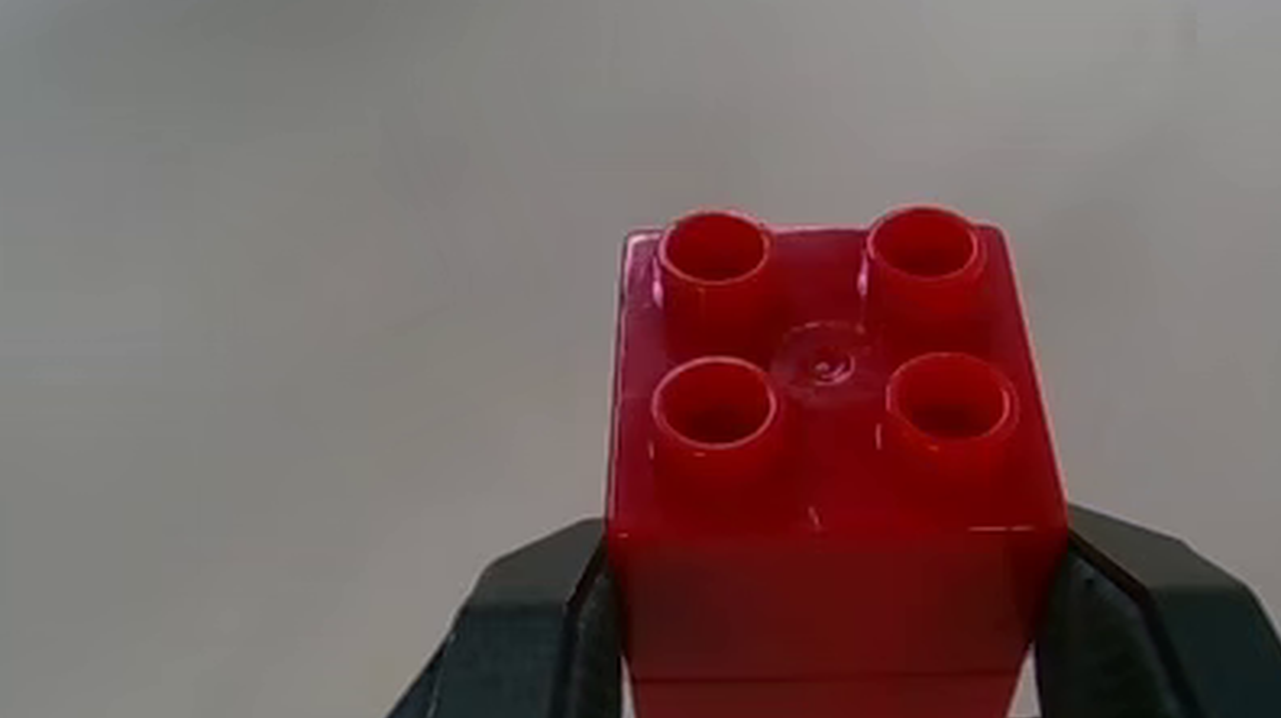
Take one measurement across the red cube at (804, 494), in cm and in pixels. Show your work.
Physical size ≈ 3.1 cm
Edges: (609, 498), (1059, 491)
Apparent size = √((1059 − 609)² + (498 − 491)²) = 450 px
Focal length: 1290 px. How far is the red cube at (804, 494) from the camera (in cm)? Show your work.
Depth = focal length × physical size / apparent size = 1290 × 3.1 / 450 = 8.9 cm
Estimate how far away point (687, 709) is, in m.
0.099
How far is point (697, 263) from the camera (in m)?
0.100
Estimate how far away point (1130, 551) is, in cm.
8.2
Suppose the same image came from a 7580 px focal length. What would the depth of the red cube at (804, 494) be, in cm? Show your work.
Depth = focal length × physical size / apparent size = 7580 × 3.1 / 450 = 52.2 cm
